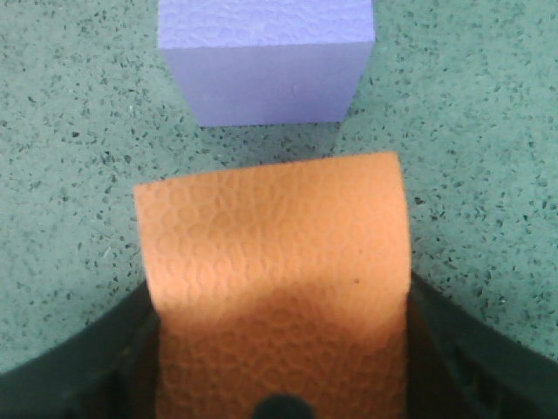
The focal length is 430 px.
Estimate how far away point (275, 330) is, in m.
0.092
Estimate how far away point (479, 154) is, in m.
0.173
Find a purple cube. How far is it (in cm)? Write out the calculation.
Location: (250, 61)
Opposite edges: (167, 63), (365, 63)
Size in pixels = 365 - 167 = 198 px
Physical size ~ 5.9 cm
Distance from the camera = focal length * physical size / size in pixels = 430 * 5.9 / 198 = 12.8 cm
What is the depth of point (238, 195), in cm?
9.2
